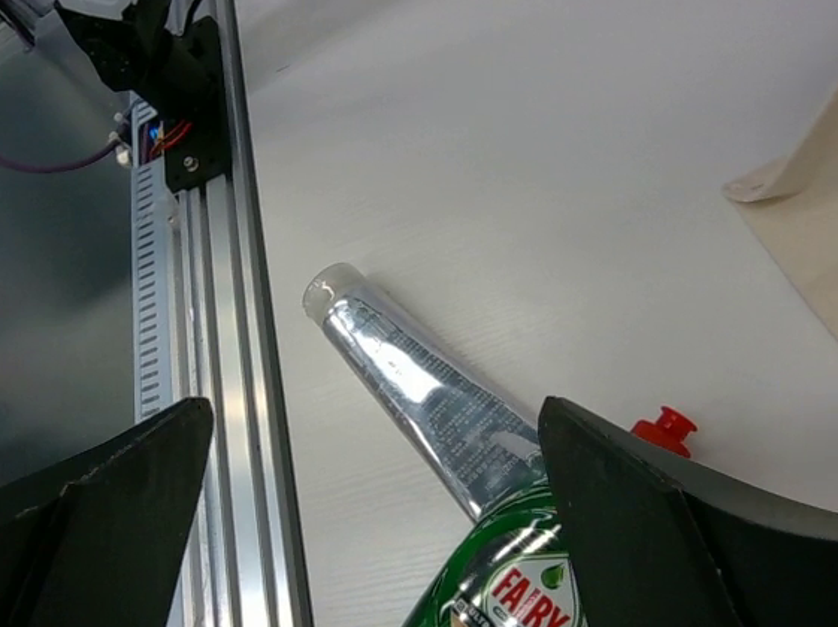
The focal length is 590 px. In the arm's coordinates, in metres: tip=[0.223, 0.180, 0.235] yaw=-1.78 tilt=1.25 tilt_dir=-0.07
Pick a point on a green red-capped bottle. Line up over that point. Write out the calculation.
Green red-capped bottle: at (508, 615)
Where the gripper would land: (518, 488)
Offset right in the image ≈ -0.006 m
Offset up in the image ≈ -0.064 m
Image right, in the arm's axes = (cos(yaw), sin(yaw)) = (cos(-1.78), sin(-1.78)) = (-0.208, -0.978)
Image up, in the arm's axes = (-sin(yaw), cos(yaw)) = (0.978, -0.208)
Move = offset right * image right + offset up * image up = -0.006 * (-0.208, -0.978) + (-0.064) * (0.978, -0.208) = (-0.061, 0.019) m
Goal = tip + move = (0.223, 0.180) + (-0.061, 0.019) = (0.162, 0.199) m
Distance to move = sqrt((-0.061)^2 + 0.019^2) = 0.064 m
Lined up to begin with (within 0.02 m)? 0.064 >= 0.02, so no
